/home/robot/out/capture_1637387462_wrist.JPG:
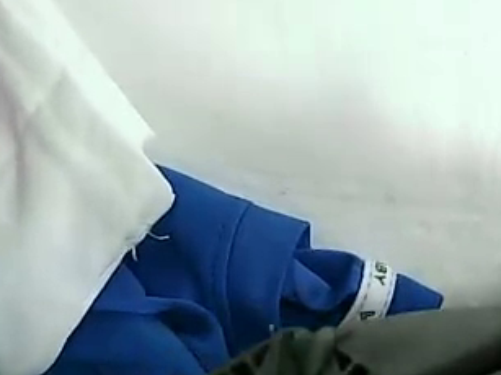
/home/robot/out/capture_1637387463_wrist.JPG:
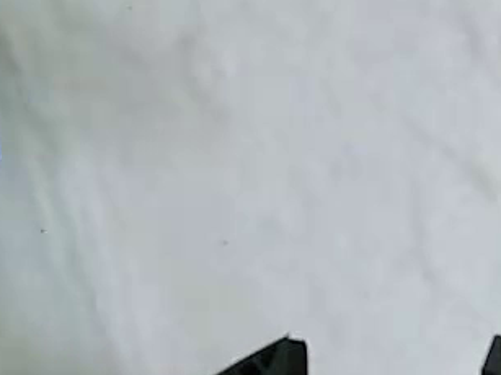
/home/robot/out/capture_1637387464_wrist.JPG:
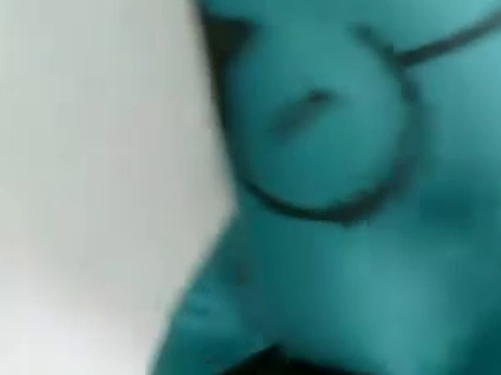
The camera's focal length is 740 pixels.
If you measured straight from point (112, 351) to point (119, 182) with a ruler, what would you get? It's about 50 mm.
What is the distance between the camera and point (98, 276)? 221 mm from the camera.
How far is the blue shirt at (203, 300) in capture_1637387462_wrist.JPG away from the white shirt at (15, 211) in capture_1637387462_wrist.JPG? Somewhere around 57 mm.
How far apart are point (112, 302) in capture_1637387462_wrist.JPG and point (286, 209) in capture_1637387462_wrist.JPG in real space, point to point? 58 mm or so.
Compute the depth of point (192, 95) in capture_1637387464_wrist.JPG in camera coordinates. Looks like 220 mm.
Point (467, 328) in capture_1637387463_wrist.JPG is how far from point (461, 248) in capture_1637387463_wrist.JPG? My estimate is 27 mm.
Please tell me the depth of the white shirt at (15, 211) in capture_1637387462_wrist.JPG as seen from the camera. Estimated at 214 mm.
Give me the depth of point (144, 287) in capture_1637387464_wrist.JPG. The depth is 219 mm.
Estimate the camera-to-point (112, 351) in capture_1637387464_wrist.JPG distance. The depth is 219 mm.
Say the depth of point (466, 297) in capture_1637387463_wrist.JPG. Close to 218 mm.
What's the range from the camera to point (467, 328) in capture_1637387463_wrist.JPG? That's 221 mm.
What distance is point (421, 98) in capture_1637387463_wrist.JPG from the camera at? Its depth is about 202 mm.
